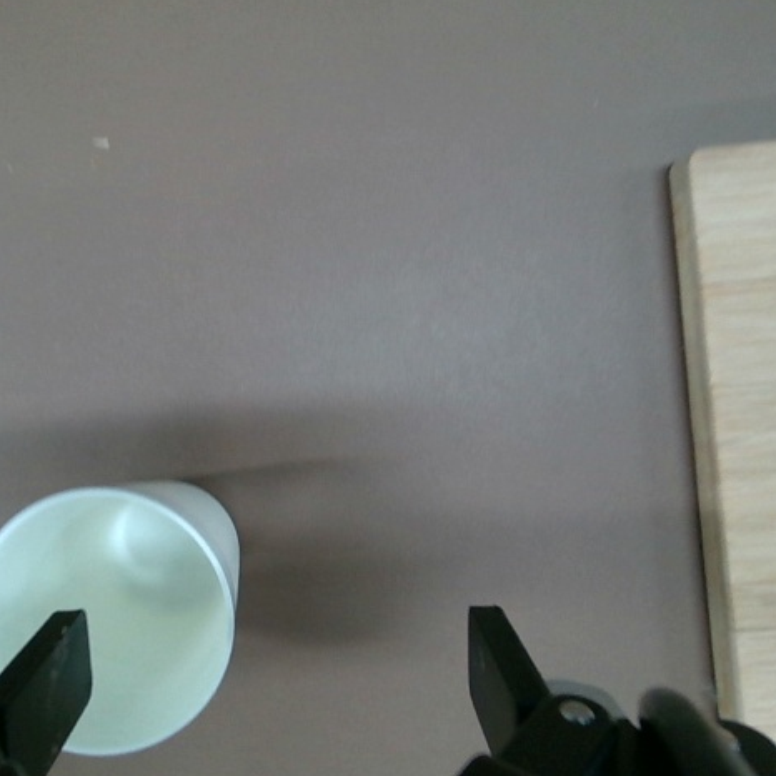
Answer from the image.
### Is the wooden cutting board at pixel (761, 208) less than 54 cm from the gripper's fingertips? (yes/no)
yes

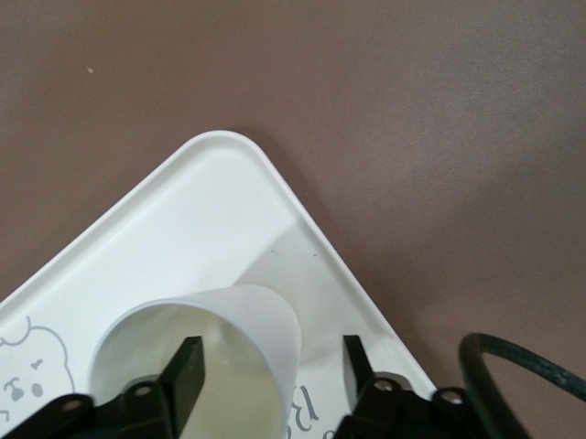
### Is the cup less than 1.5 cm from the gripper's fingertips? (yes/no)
no

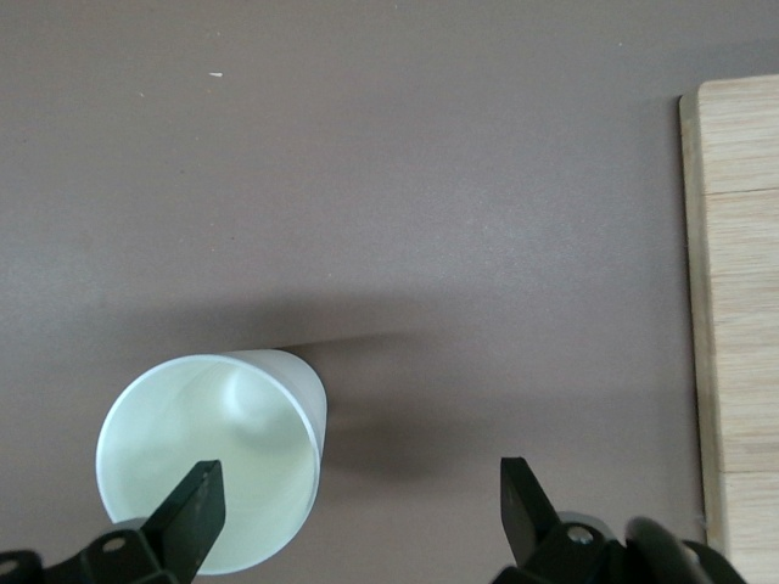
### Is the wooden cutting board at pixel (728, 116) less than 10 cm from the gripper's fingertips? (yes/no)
no

